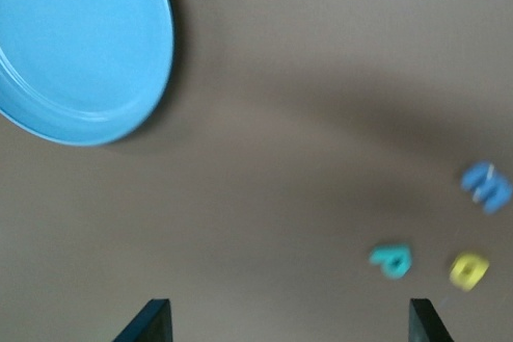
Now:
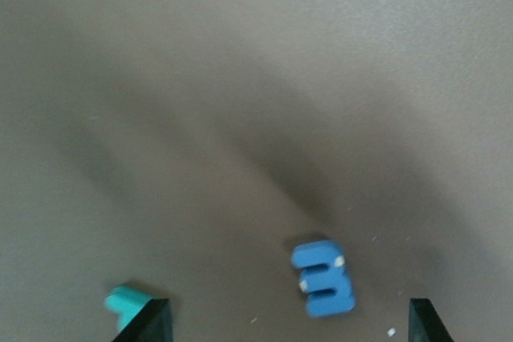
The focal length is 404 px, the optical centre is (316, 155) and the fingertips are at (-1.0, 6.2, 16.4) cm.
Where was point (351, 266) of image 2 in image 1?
[501, 166]
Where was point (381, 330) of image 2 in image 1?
out of view
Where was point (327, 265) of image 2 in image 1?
[484, 177]
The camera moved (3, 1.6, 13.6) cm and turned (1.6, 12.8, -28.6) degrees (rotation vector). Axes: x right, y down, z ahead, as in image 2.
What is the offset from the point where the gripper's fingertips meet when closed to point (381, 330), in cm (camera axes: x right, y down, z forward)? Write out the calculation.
In image 1: out of view, so can't triangulate
Estimated depth ≈ 20.9 cm
Right of the camera = (x − centre x) × depth / focal length = (381 − 316) × 20.9 / 404 = 3.4 cm
Down from the camera = (y − centre y) × depth / focal length = (330 − 155) × 20.9 / 404 = 9.1 cm
Offset = (right, down, depth) − fingertips = (3.4, 9.1, 20.9) − (-1.0, 6.2, 16.4) = (4.4, 2.9, 4.5) cm
Between the fingers? no
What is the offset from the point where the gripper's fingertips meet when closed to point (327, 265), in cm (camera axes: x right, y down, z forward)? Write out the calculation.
In image 1: (484, 177)
Lens distortion: small
Without the rotation = (484, 177) rotated by (-1.6, -12.8, 28.6) degrees = (358, 239)
Disparity in x = 358 − 327 = 31 px
Pixels from centre = 358 − 316 = 42 px
Depth = (focal length × move right − pixels from centre × move ahead) / disparity = (404 × 3 − 42 × 13.6) / 31 = (1212 − 571.2) / 31 = 640.8 / 31 = 20.7 cm
Right of the camera = (x − centre x) × depth / focal length = (327 − 316) × 20.7 / 404 = 0.6 cm
Down from the camera = (y − centre y) × depth / focal length = (265 − 155) × 20.7 / 404 = 5.6 cm
Offset = (right, down, depth) − fingertips = (0.6, 5.6, 20.7) − (-1.0, 6.2, 16.4) = (1.6, -0.6, 4.3) cm
Between the fingers? no
